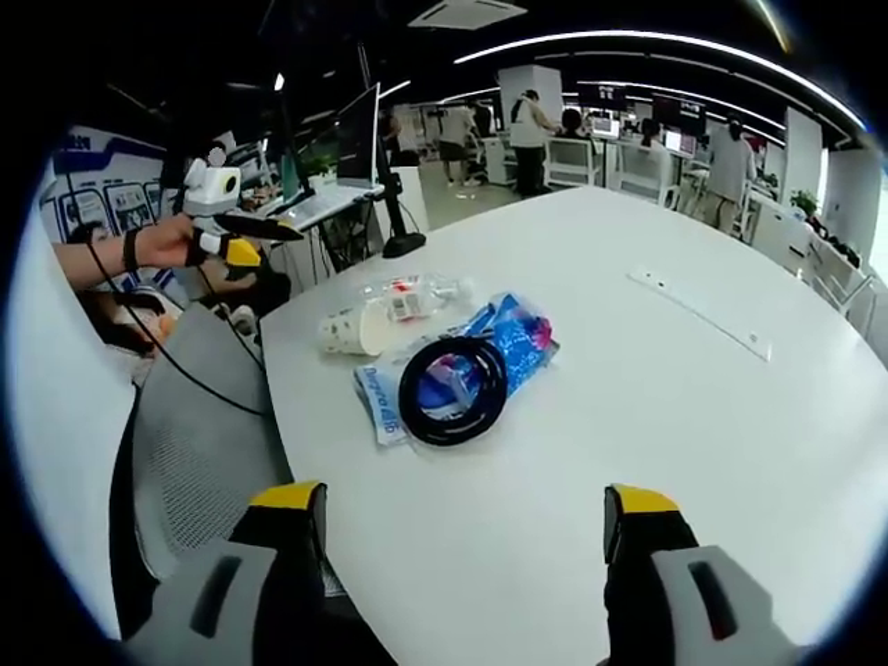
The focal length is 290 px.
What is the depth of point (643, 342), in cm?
32.9
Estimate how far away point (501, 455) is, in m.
0.256
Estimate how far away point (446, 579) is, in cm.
17.9
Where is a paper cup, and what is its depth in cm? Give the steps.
Position in the image: (355, 329)
Edges: (350, 308), (361, 353)
Size in pixels = √((361 - 350)² + (353 - 308)²) = 46 px
Physical size ≈ 5.8 cm
Depth = focal length × physical size / size in pixels = 290 × 5.8 / 46 = 36.6 cm
